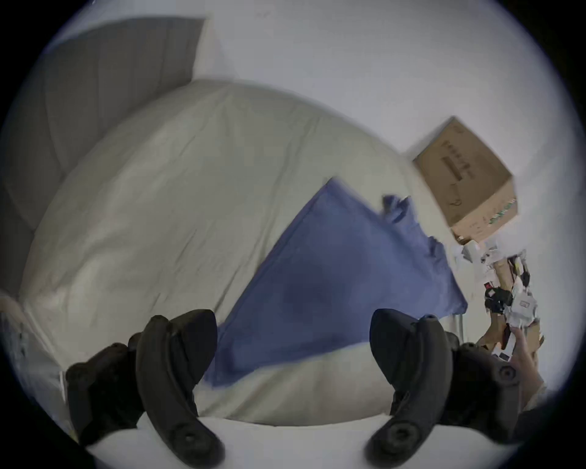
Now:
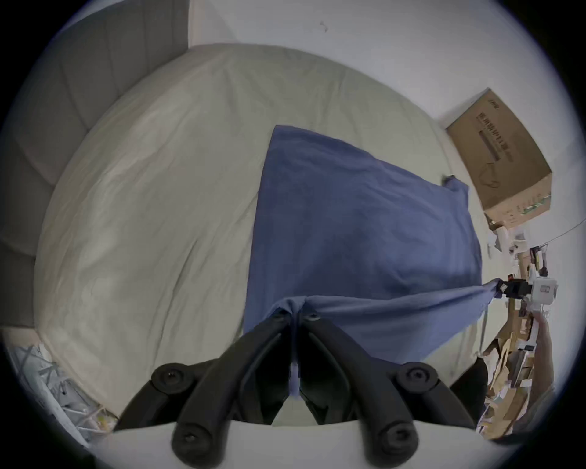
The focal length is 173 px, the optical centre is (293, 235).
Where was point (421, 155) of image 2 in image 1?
[380, 182]
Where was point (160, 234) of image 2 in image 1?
[170, 215]
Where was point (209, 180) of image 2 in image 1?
[210, 185]
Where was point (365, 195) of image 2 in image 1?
[323, 207]
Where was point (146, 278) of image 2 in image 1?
[153, 243]
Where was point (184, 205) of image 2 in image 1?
[191, 198]
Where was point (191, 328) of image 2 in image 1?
[183, 282]
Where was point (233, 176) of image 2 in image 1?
[227, 185]
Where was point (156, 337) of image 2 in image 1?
[151, 289]
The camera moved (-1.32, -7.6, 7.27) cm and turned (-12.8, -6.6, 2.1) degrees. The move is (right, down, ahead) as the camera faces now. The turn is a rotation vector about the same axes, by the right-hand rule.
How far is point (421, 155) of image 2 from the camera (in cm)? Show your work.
Same point in image 1: (380, 182)
Lens distortion: too large to triangulate
Depth by eye ~ 37.0 cm
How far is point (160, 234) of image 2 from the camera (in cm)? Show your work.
Same point in image 1: (170, 215)
Lens distortion: too large to triangulate
Depth by eye ~ 16.3 cm
